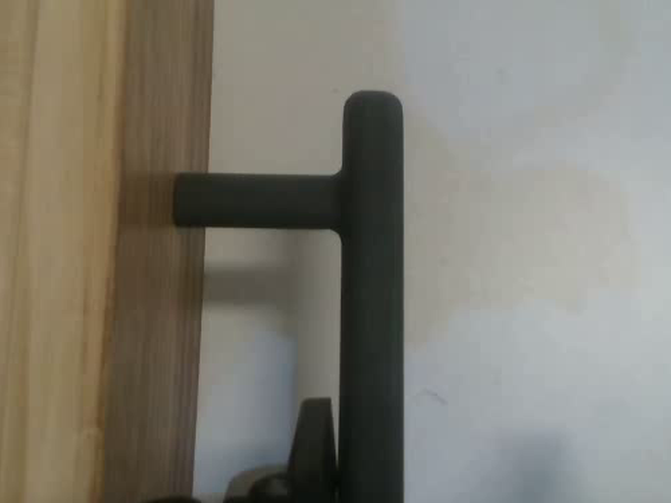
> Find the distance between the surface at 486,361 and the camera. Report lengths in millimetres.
Looks like 259 mm.
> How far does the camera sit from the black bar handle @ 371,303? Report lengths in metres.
Approximately 0.162 m.
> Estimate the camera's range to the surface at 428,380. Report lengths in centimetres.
25.7 cm or so.
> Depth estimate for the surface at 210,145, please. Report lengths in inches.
About 10.7 in from the camera.
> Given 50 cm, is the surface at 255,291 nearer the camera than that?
yep
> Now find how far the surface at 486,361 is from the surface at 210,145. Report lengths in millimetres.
approx 115 mm
